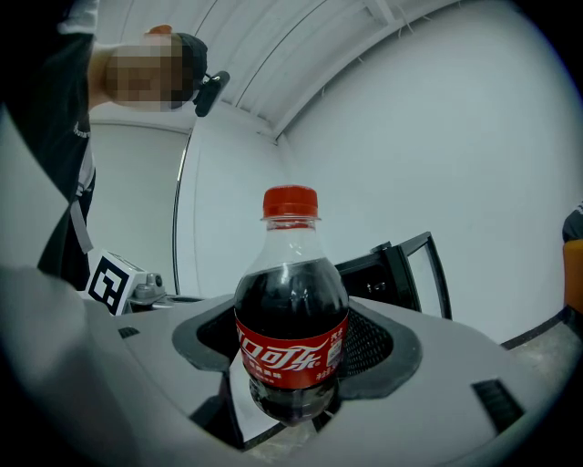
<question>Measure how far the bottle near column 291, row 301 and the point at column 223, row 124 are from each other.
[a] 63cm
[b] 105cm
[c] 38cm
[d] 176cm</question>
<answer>d</answer>
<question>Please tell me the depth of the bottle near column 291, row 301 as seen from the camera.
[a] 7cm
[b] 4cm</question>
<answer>a</answer>
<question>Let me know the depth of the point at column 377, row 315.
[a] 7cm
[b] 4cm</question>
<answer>a</answer>
